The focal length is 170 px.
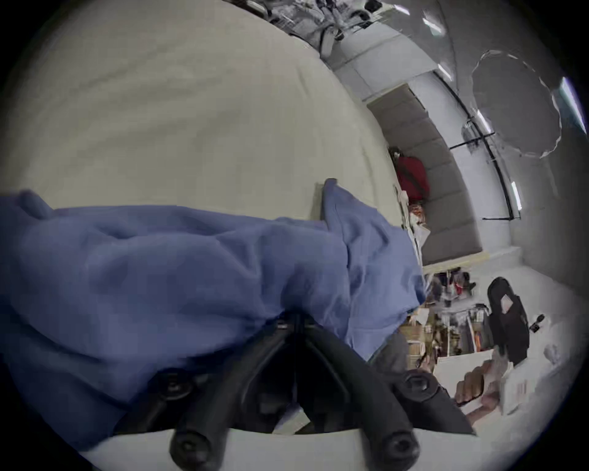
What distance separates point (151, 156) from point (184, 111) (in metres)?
0.043

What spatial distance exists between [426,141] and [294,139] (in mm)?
1004

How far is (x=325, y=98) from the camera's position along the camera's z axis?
0.959 ft

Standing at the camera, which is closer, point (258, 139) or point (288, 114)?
point (258, 139)

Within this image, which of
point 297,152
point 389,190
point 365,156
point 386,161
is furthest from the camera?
point 386,161

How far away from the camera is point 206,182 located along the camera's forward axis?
0.286ft

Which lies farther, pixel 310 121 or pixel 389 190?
pixel 389 190

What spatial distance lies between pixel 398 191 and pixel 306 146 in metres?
0.599

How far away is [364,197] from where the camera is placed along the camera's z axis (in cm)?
26.5

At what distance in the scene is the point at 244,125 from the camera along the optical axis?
0.375 ft

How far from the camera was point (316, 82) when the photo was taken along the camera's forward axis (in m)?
0.304

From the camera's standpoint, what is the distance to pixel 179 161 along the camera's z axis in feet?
0.247

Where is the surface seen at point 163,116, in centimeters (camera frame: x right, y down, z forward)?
(-7.9, -7.2, 6.9)

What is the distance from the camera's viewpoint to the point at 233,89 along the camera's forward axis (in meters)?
0.114

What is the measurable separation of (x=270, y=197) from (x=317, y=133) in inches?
5.59

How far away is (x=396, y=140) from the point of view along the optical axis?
82.1 cm

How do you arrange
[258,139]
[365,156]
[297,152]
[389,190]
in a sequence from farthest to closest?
[389,190]
[365,156]
[297,152]
[258,139]

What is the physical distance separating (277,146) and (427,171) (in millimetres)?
962

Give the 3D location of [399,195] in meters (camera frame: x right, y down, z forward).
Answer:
(0.424, -0.165, 0.612)

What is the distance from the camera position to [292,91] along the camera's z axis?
0.192 metres

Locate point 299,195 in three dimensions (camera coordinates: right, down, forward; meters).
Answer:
(0.004, -0.035, 0.146)

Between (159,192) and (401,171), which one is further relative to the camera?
(401,171)
